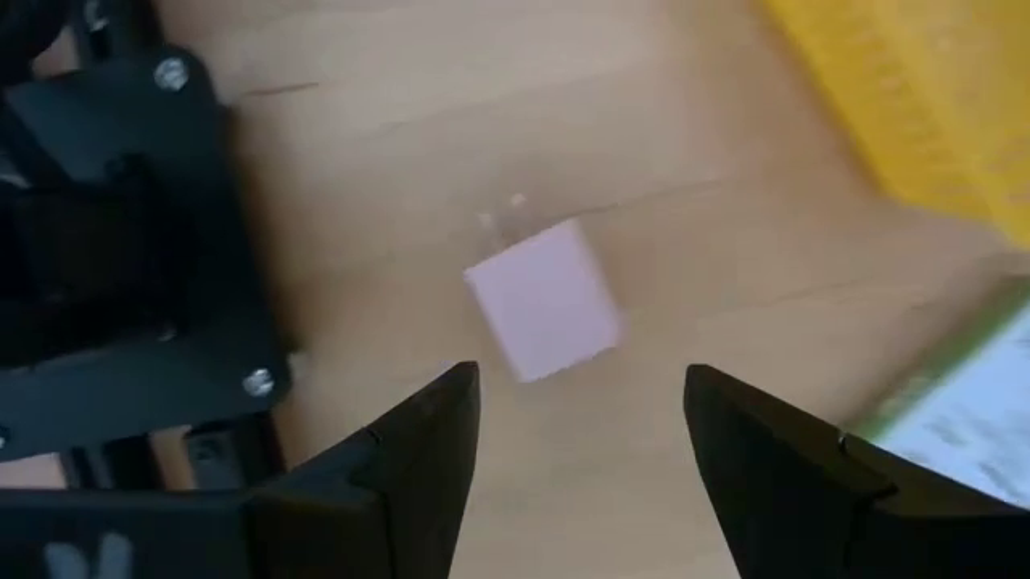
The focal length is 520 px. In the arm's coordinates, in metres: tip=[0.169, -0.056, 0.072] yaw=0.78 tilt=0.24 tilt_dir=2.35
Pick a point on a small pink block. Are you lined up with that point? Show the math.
Small pink block: pixel (544, 301)
Where the gripper would land: (551, 332)
Error right in the image ≈ -0.002 m
Error up in the image ≈ 0.009 m
Image right, in the arm's axes = (cos(yaw), sin(yaw)) = (cos(0.78), sin(0.78)) = (0.711, 0.703)
Image up, in the arm's axes = (-sin(yaw), cos(yaw)) = (-0.703, 0.711)
Move = error right × image right + error up × image up = -0.002 × (0.711, 0.703) + 0.009 × (-0.703, 0.711) = (-0.008, 0.005) m
Goal = tip + move = (0.169, -0.056) + (-0.008, 0.005) = (0.161, -0.051) m
Length of the move = √((-0.008)² + 0.005²) = 0.009 m
Lined up (within 0.02 m)? 0.009 < 0.02, so yes
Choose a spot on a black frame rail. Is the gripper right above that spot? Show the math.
Black frame rail: pixel (111, 275)
Where the gripper would land: (551, 332)
Error right in the image ≈ -0.127 m
Error up in the image ≈ 0.021 m
Image right, in the arm's axes = (cos(yaw), sin(yaw)) = (cos(0.78), sin(0.78)) = (0.711, 0.703)
Image up, in the arm's axes = (-sin(yaw), cos(yaw)) = (-0.703, 0.711)
Move = error right × image right + error up × image up = -0.127 × (0.711, 0.703) + 0.021 × (-0.703, 0.711) = (-0.105, -0.074) m
Goal = tip + move = (0.169, -0.056) + (-0.105, -0.074) = (0.064, -0.130) m
Length of the move = √((-0.105)² + (-0.074)²) = 0.128 m
Lined up (within 0.02 m)? 0.128 ≥ 0.02, so no
